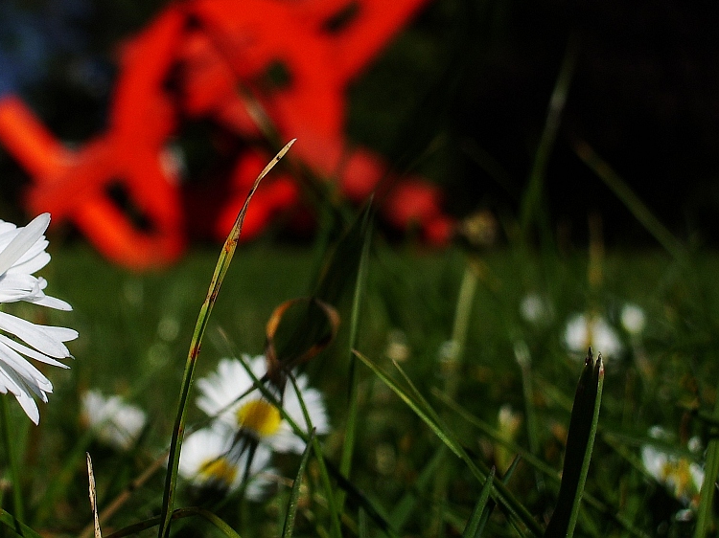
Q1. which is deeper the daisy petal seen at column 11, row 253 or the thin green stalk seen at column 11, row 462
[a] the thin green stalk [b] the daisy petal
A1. a

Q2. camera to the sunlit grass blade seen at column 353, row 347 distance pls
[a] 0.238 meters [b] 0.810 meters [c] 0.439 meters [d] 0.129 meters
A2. d

